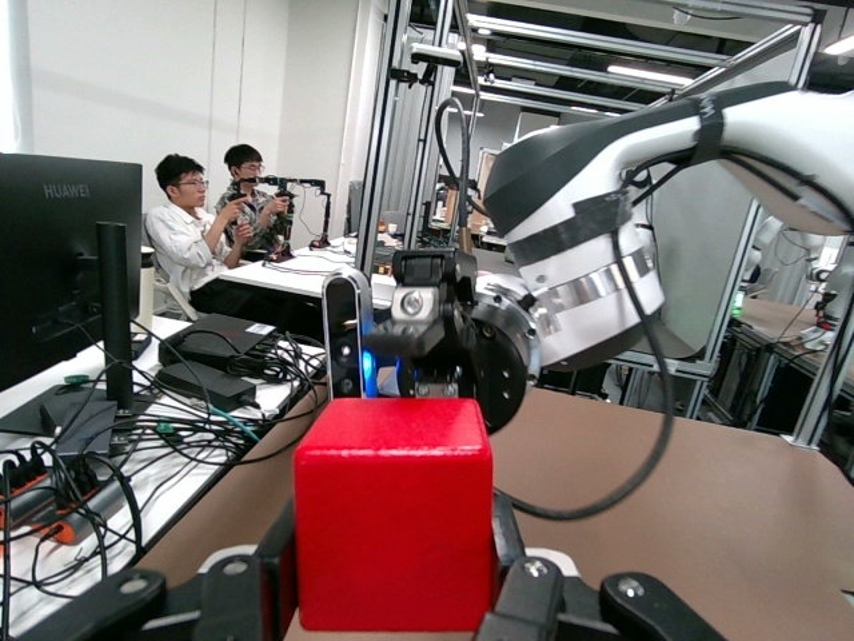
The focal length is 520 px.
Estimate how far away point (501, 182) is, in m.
0.382
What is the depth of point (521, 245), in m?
0.381
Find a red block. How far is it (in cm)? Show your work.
Location: (392, 473)
Edges: (295, 515), (490, 515)
Size in the image = 490 − 295 = 195 px
True size ≈ 5.0 cm
Distance = focal length × true size ÷ size in the image = 520 × 5.0 ÷ 195 = 13.3 cm
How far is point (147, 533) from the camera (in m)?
0.638
